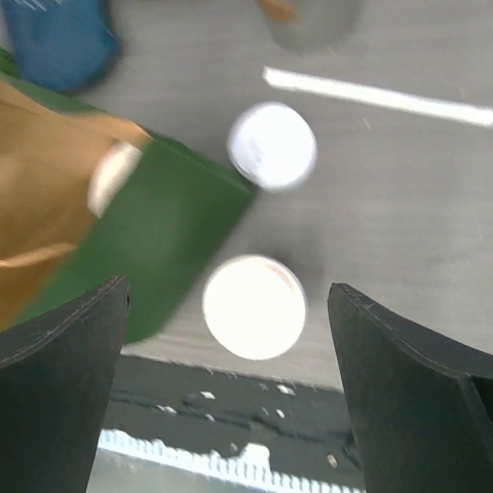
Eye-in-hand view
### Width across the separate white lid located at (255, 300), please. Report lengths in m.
Probably around 0.090 m.

